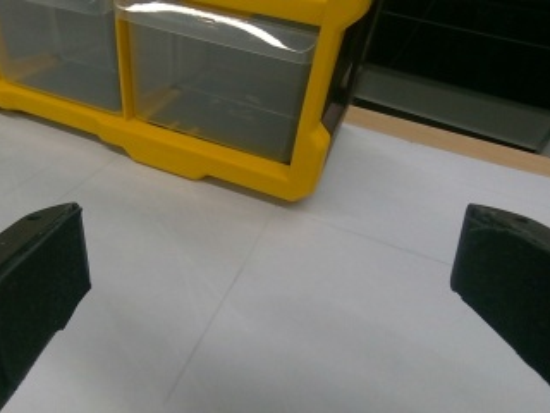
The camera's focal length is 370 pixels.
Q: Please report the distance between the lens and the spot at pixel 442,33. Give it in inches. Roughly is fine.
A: 56 in.
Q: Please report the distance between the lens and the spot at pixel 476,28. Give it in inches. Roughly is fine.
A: 54 in.
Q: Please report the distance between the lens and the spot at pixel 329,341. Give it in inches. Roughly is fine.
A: 7 in.
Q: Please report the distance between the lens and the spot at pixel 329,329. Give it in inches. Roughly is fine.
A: 7 in.
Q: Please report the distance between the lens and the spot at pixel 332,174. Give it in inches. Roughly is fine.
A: 11 in.
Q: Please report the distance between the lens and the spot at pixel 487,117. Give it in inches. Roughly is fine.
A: 58 in.
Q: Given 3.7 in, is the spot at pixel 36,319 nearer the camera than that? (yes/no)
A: Yes.
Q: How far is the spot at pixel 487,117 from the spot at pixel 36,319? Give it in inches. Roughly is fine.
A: 66 in.
